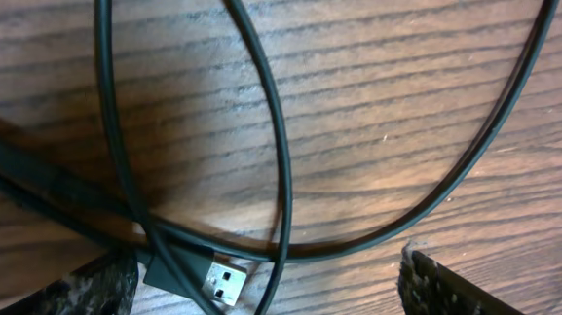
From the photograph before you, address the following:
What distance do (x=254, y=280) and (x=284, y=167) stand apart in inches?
1.71

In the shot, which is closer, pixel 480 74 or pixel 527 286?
pixel 480 74

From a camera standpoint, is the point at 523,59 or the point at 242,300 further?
the point at 523,59

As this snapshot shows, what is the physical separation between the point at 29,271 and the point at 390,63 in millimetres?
135

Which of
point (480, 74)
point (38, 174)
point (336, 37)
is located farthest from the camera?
point (480, 74)

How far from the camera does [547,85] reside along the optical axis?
0.15 meters

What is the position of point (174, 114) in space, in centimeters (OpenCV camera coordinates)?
(-3.2, -1.3, 9.5)

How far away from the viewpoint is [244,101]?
4.00 inches

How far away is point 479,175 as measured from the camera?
144mm

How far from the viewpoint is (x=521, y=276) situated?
0.17m

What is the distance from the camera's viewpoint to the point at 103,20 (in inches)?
3.28

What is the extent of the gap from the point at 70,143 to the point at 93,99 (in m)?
0.01

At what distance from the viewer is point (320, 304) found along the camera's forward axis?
0.13 meters

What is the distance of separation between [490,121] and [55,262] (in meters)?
0.17

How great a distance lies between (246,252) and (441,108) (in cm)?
9.6

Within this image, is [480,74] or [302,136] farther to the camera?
[480,74]

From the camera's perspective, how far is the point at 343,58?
0.362 ft

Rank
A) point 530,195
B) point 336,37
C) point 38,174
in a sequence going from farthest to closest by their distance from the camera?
1. point 530,195
2. point 336,37
3. point 38,174

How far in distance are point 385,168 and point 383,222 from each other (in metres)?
0.02

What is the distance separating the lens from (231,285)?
112 mm

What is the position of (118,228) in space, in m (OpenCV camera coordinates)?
(-0.050, 0.022, 0.097)

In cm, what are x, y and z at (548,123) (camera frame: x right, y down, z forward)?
(12.8, -1.6, 15.3)

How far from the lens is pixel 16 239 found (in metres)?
0.09
